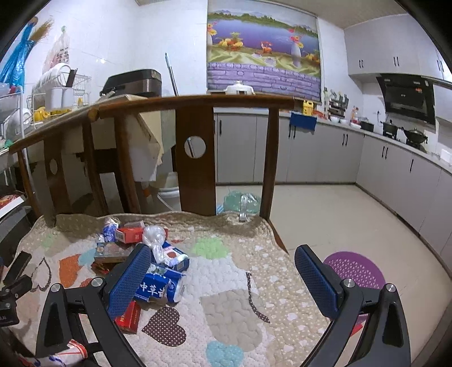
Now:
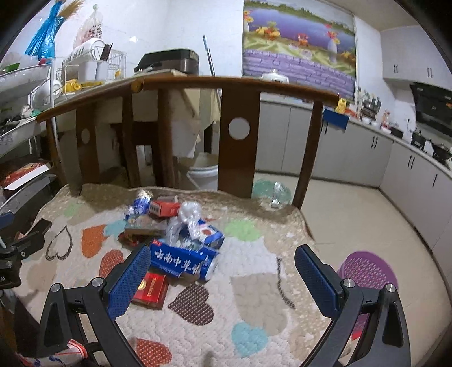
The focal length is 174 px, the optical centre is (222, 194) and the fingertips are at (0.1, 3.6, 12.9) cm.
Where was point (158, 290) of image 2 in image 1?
[130, 315]
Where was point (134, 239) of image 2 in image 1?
[105, 267]
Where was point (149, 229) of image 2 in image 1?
[116, 256]
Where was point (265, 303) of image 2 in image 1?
[237, 319]
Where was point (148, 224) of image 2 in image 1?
[115, 251]
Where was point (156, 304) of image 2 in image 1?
[129, 328]
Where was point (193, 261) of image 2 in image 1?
[158, 285]
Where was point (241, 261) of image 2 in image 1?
[209, 280]
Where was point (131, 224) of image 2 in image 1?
[100, 252]
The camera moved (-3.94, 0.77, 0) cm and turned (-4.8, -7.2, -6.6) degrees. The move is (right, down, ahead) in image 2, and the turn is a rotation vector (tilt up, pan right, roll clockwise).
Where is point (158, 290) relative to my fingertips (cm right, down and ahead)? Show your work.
Same point in image 1: (130, 315)
Lens distortion: too large to triangulate
Estimated depth ≈ 22.6 cm
Right of the camera ≈ -9.8 cm
Down from the camera ≈ 14.8 cm
Offset = (right, down, depth) − fingertips = (-9.8, 14.8, 22.6) − (0.1, 3.6, 12.9) = (-9.9, 11.2, 9.7) cm
If I closed now, would that point be between the fingertips? no
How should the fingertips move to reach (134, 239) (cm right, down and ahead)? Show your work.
Same point in image 1: (105, 267)
Lens distortion: too large to triangulate
Estimated depth ≈ 31.7 cm
Right of the camera ≈ -18.0 cm
Down from the camera ≈ 9.3 cm
Offset = (right, down, depth) − fingertips = (-18.0, 9.3, 31.7) − (0.1, 3.6, 12.9) = (-18.1, 5.7, 18.8) cm
If I closed now, would that point be between the fingertips? no
